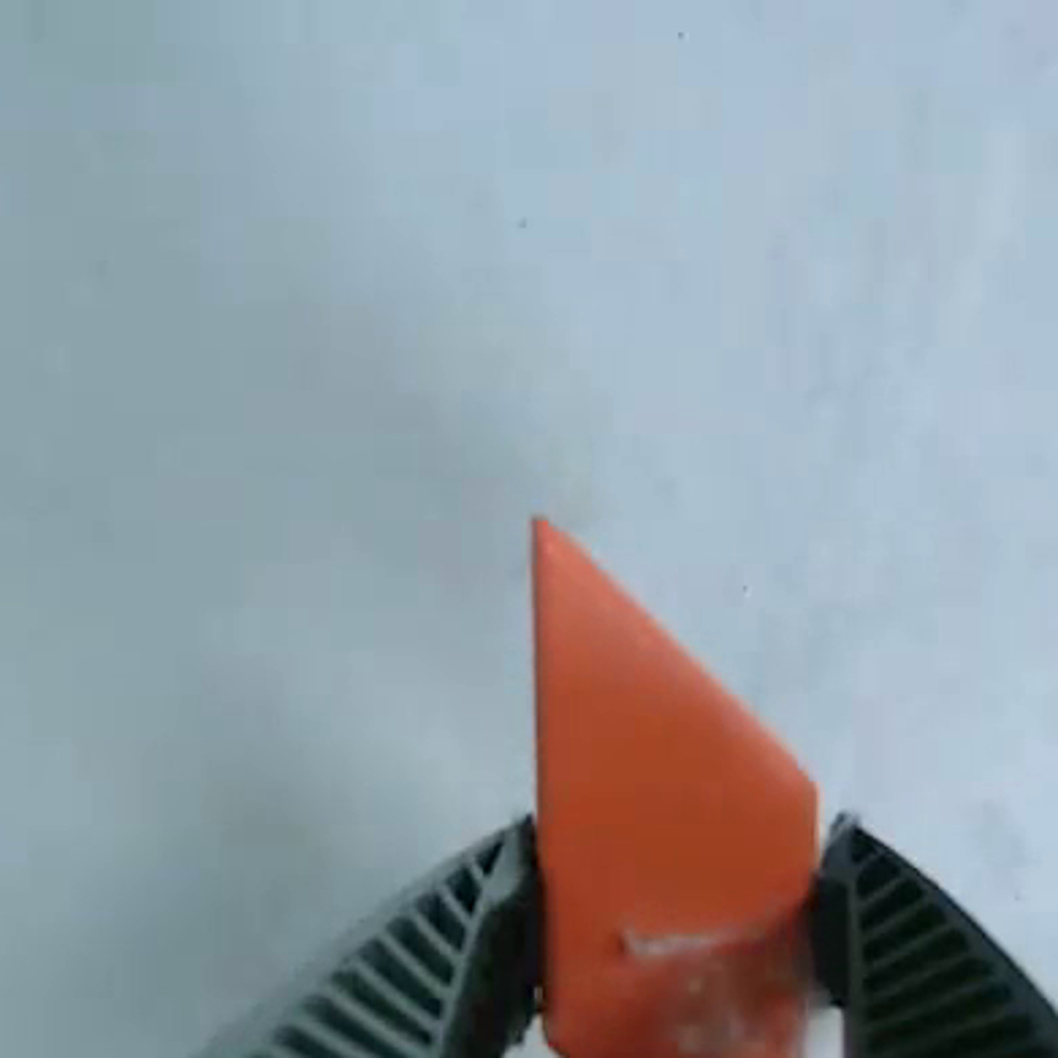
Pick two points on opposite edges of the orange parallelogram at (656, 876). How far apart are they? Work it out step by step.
Real span ~ 2.7 cm
Opposite edges: (540, 879), (814, 874)
Span in the image = sqrt((814 - 540)**2 + (879 - 874)**2) = 274 px
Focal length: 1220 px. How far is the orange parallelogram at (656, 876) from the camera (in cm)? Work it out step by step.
Depth = focal length * real span / span in the image = 1220 * 2.7 / 274 = 12.0 cm
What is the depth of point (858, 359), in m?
0.186
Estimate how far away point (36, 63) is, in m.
0.202
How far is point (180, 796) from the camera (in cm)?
20.8
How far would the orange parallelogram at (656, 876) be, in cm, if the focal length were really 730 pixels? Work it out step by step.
Depth = focal length * real span / span in the image = 730 * 2.7 / 274 = 7.2 cm
